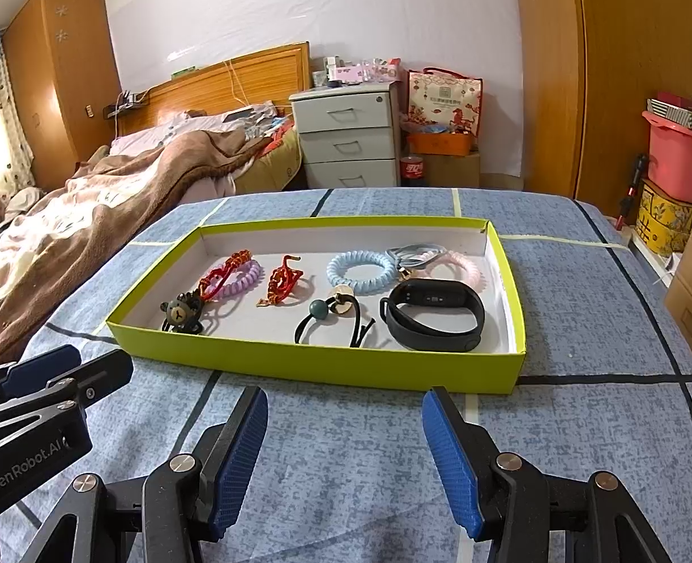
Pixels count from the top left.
Is pixel (570, 178) or is the lime-green tray at (321, 360) the farther one from the camera?
Answer:
Pixel (570, 178)
Give an estimate of the distance between the black wristband at (432, 315) and the lime-green tray at (321, 360).
Answer:
0.088 meters
i need the depth for the black wristband at (432, 315)
Answer:
0.225 meters
If you measured straight from pixel (505, 500) to pixel (166, 206) with a ruler, what would you get?
Answer:
0.828 meters
How far does pixel (357, 512) lie from the point of view of this shot?
Answer:
0.128 meters
